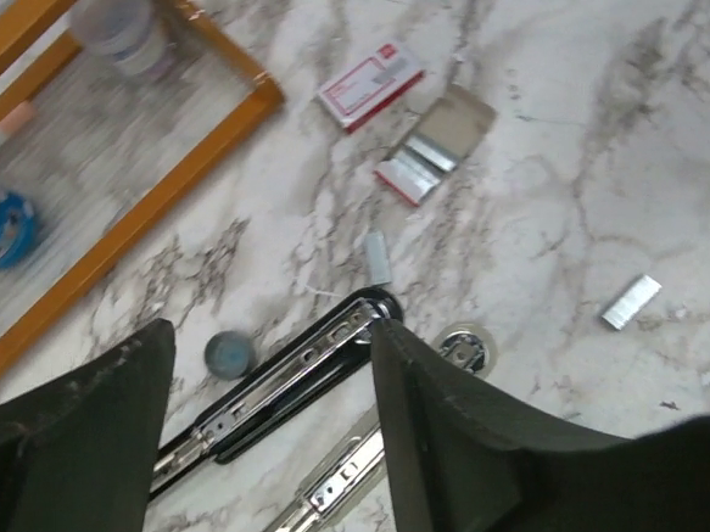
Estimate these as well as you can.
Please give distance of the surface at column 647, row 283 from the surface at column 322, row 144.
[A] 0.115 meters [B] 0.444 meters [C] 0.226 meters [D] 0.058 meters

[C] 0.226 meters

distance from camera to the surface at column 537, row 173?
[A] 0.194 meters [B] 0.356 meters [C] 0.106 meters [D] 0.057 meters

[B] 0.356 meters

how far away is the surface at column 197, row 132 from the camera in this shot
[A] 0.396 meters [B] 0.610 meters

[A] 0.396 meters

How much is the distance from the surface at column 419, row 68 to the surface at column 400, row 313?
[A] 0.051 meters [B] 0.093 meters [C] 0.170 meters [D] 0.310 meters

[C] 0.170 meters

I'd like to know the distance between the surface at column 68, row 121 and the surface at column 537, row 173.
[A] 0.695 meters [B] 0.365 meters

[B] 0.365 meters

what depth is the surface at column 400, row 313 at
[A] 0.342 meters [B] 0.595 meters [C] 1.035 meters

[A] 0.342 meters

